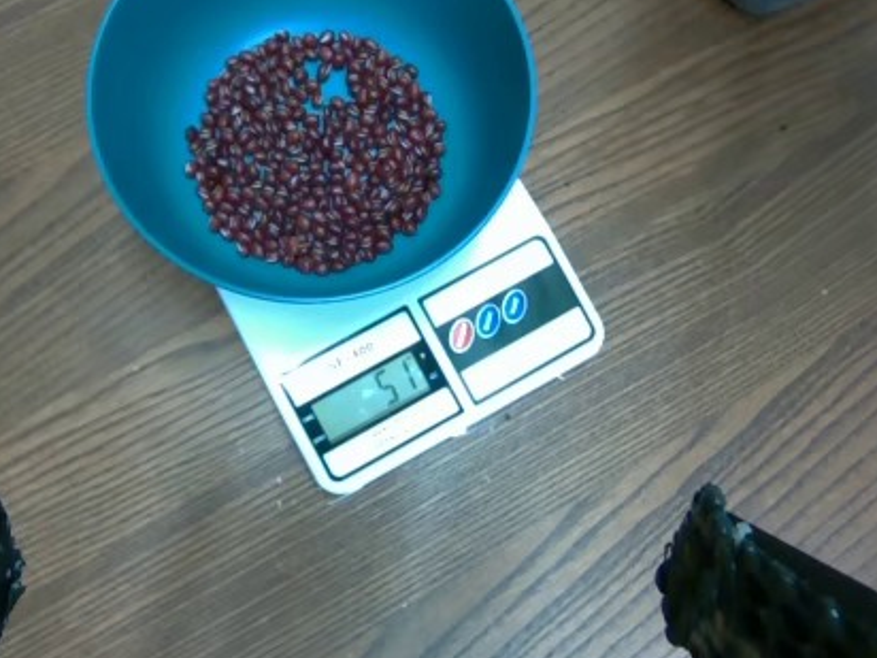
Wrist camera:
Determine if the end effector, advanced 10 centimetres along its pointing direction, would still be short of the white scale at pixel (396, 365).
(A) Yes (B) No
A
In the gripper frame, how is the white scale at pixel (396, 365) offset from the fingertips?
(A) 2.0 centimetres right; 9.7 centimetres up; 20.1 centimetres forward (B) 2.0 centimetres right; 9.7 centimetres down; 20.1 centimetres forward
B
